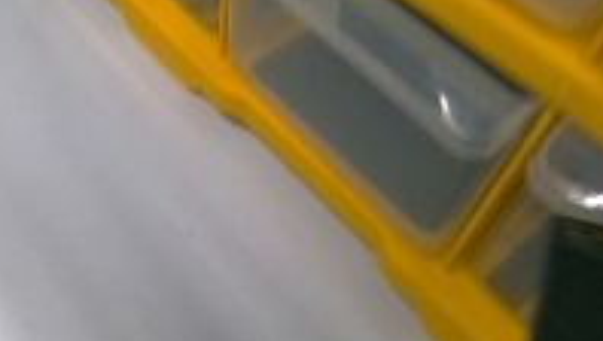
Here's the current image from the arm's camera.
Q: Less than 47 centimeters between the lens and the spot at x=95, y=4? Yes or no?
A: yes
Q: Of the two, the spot at x=504, y=220 and the spot at x=275, y=95, which one is farther back?
A: the spot at x=275, y=95
Q: What is the distance between the camera and the spot at x=120, y=281?
A: approximately 23.9 centimeters
Q: How far into the scene is the spot at x=415, y=232, counting from the camera?
A: approximately 23.0 centimeters
Q: Quick one: depth of the spot at x=473, y=229?
A: approximately 21.0 centimeters
Q: The spot at x=281, y=41 is how far from the camera?
A: approximately 23.2 centimeters
Q: If I drew a straight line from the spot at x=415, y=232 to the spot at x=473, y=229, how long would it be?
A: approximately 2.4 centimeters
